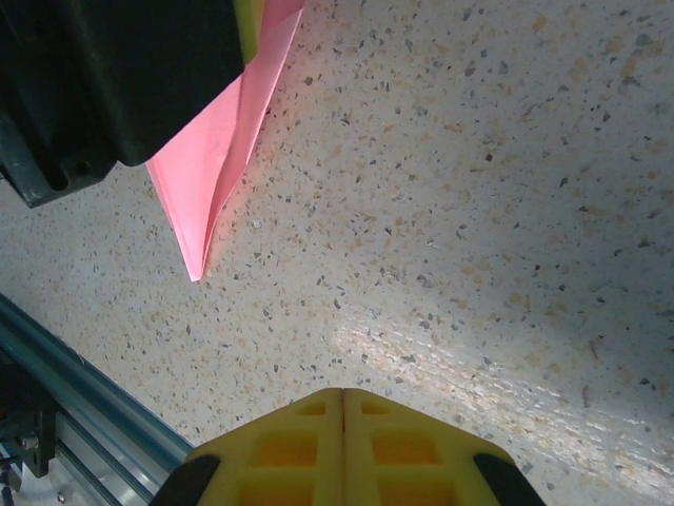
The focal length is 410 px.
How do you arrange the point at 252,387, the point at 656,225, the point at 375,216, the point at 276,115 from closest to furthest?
the point at 656,225 → the point at 375,216 → the point at 276,115 → the point at 252,387

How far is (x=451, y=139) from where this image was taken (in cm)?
13.0

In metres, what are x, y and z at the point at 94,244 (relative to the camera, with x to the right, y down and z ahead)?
(-0.158, -0.009, 0.265)

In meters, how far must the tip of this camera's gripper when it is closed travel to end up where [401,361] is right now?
0.058

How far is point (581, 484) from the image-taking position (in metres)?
0.118

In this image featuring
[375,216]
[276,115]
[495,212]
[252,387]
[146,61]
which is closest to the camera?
[146,61]

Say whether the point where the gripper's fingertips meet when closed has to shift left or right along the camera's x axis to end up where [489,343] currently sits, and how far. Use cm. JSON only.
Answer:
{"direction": "right", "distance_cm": 4.6}

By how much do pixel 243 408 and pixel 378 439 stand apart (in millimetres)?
142

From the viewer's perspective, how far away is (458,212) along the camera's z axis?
0.430 ft

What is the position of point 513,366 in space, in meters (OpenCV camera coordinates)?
(0.054, 0.033, 0.126)

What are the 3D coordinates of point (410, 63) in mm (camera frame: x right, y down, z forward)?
(24, -64, 136)

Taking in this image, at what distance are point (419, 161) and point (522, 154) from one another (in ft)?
0.105

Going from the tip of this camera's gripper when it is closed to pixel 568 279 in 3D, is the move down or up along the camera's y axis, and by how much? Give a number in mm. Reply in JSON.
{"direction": "up", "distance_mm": 28}

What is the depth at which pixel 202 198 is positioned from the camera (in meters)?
0.191

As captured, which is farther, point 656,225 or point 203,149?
point 203,149

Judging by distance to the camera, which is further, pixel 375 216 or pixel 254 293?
pixel 254 293

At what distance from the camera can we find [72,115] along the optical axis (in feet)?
0.273

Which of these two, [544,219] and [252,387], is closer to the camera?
[544,219]

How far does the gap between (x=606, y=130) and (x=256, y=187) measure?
5.06 inches

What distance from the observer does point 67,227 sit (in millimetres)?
284

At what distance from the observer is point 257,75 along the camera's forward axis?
172mm

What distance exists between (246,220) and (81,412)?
0.227 metres

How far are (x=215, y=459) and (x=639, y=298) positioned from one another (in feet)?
0.356

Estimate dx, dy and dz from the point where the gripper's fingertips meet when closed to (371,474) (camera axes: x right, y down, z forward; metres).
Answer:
(0.003, -0.003, -0.034)

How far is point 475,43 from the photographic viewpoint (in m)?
0.124

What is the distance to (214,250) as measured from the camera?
0.652 ft
